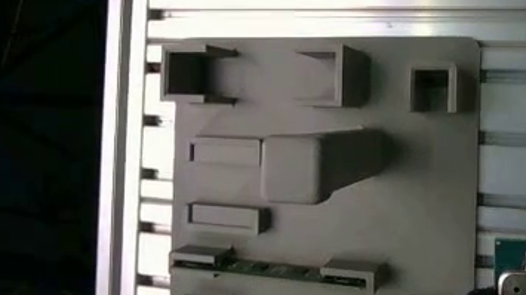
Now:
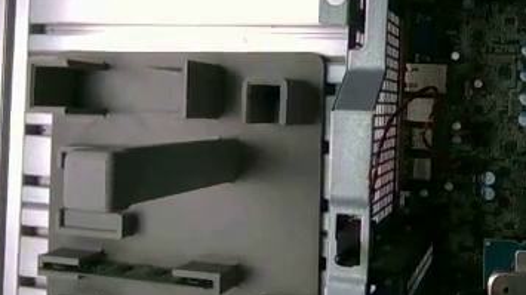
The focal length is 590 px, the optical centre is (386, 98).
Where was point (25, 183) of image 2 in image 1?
[143, 176]
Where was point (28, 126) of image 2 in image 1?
[146, 117]
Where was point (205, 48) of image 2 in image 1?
[344, 33]
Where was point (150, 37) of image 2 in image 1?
[282, 22]
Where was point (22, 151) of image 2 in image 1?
[140, 143]
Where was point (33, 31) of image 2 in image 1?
[151, 17]
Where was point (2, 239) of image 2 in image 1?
[119, 235]
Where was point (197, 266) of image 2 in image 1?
[344, 264]
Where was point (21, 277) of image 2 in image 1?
[139, 276]
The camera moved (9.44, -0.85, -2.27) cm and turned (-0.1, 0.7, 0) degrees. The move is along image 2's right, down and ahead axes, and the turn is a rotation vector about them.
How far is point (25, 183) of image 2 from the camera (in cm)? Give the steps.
Same point in image 1: (143, 176)
Lens distortion: small
With the camera's turn undone = (143, 176) rotated by (0.1, -0.7, 0) degrees = (135, 175)
Disparity in x = 135 − 25 = 110 px
Pixels from centre = 135 − 386 = -251 px
Depth = (focal length × move right − pixels from centre × move ahead) ÷ disparity = (590 × 9.44 − (-251) × (-2.27)) ÷ 110 = (5569.6 − 569.77) ÷ 110 = 4999.83 ÷ 110 = 45.5 cm
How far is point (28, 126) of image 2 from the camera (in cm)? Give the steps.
Same point in image 1: (146, 117)
Lens distortion: small
With the camera's turn undone = (146, 117) rotated by (0.1, -0.7, 0) degrees = (138, 116)
Disparity in x = 138 − 28 = 110 px
Pixels from centre = 138 − 386 = -248 px
Depth = (focal length × move right − pixels from centre × move ahead) ÷ disparity = (590 × 9.44 − (-248) × (-2.27)) ÷ 110 = (5569.6 − 562.96) ÷ 110 = 5006.64 ÷ 110 = 45.5 cm
